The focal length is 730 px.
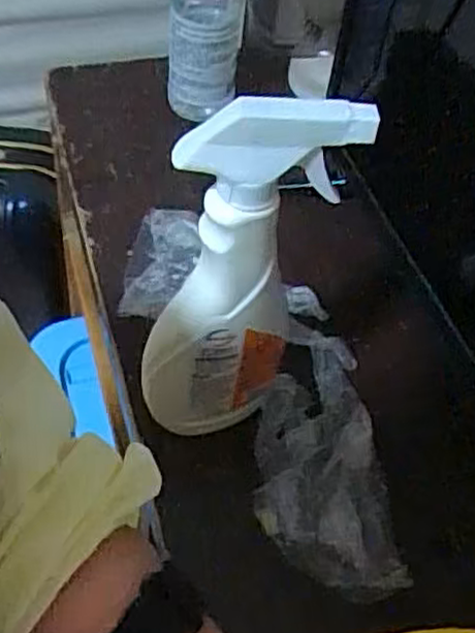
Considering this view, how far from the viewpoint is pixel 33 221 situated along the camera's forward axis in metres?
1.073

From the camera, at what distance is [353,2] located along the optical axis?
1.959 feet

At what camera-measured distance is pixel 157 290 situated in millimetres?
600

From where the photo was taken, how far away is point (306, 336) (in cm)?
56.0

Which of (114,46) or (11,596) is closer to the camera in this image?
(11,596)

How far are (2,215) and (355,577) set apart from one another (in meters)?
0.820

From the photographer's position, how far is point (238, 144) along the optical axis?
0.344 metres

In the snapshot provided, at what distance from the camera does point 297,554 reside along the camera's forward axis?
0.466 metres

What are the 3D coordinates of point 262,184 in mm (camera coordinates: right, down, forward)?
(12, -65, 359)

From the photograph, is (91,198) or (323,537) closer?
(323,537)

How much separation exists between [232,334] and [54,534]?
0.194 m

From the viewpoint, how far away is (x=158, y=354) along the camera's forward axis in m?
0.454

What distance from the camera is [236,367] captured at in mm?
462

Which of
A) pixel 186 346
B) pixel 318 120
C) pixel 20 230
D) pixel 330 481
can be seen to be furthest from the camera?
pixel 20 230

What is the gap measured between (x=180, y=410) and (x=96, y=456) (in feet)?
0.714

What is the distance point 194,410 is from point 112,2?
0.885 metres

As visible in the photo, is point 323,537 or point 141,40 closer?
point 323,537

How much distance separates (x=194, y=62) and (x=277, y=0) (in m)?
0.111

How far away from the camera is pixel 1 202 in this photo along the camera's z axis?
107.4cm

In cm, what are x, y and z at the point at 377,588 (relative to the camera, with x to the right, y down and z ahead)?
(8.4, 16.4, 45.4)

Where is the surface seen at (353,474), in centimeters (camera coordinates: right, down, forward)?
(7.8, 10.5, 49.9)

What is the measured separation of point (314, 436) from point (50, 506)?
28.2cm

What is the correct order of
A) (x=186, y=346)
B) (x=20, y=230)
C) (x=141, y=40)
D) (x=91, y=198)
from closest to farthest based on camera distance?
(x=186, y=346), (x=91, y=198), (x=20, y=230), (x=141, y=40)
